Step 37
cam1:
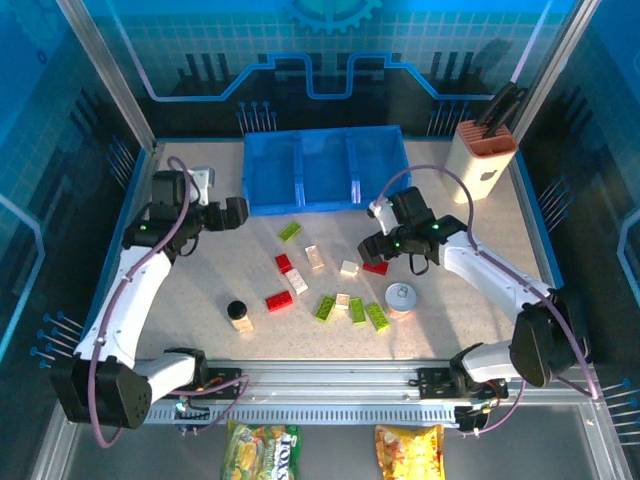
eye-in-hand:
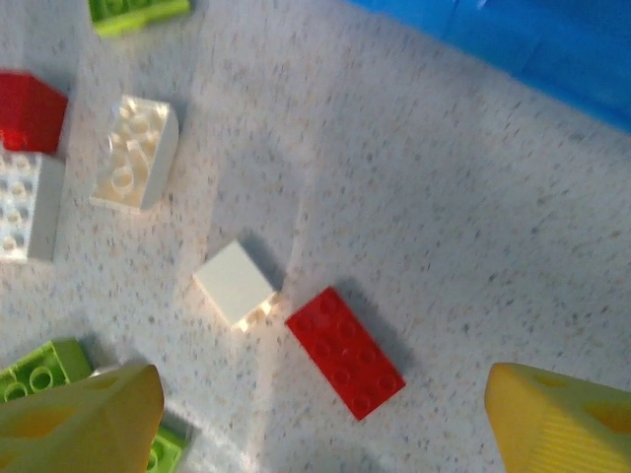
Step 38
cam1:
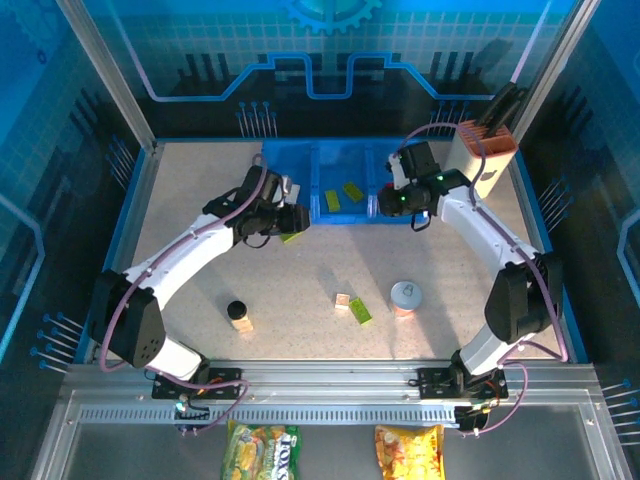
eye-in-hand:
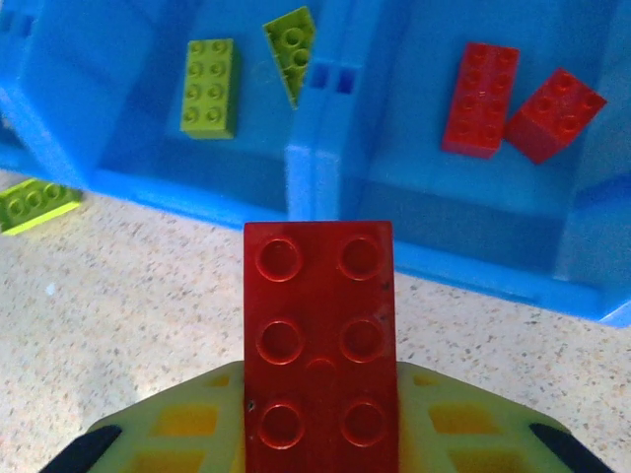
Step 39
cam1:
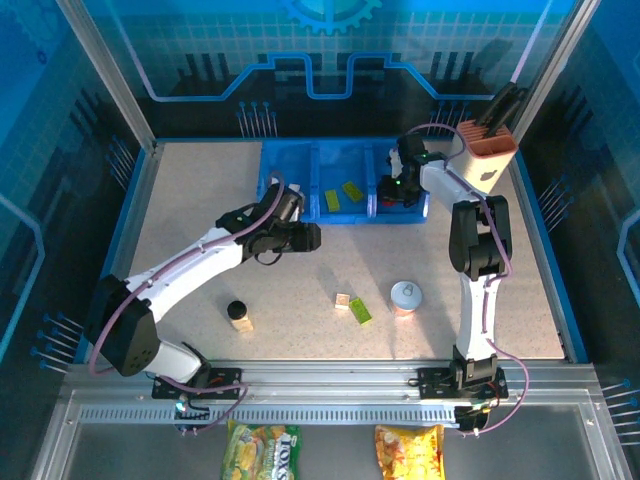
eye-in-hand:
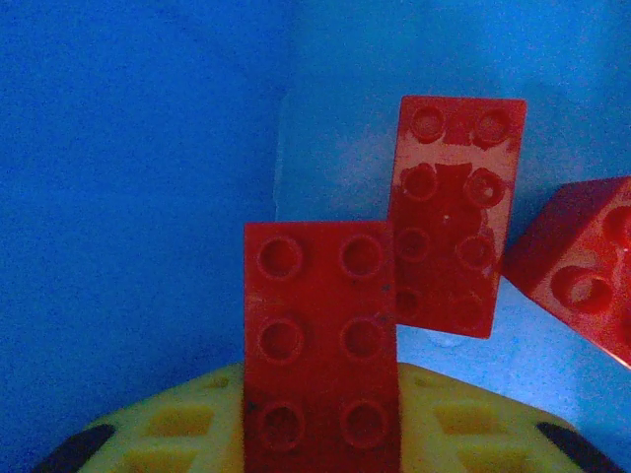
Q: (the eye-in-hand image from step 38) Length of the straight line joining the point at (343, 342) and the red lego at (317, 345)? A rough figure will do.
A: 5 millimetres
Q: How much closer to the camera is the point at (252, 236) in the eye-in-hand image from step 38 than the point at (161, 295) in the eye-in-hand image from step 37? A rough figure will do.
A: 153 millimetres
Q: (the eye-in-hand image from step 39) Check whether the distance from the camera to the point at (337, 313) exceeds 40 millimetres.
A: yes
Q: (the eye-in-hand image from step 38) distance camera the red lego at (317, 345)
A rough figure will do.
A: 75 millimetres
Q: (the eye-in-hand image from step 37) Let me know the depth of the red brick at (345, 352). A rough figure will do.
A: 198 millimetres
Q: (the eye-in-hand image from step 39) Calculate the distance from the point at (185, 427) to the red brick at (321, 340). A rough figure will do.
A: 30 millimetres
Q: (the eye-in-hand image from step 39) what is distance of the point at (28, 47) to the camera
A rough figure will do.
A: 53 millimetres
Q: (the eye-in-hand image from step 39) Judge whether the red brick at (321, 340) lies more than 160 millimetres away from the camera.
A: no
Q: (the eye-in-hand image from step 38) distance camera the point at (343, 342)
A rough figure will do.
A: 74 millimetres
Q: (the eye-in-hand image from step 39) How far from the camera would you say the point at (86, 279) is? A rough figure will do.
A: 65 millimetres
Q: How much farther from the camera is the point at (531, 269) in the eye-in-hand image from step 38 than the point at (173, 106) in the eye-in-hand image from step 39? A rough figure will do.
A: 151 millimetres
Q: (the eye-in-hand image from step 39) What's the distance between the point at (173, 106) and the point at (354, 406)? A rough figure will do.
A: 72 millimetres
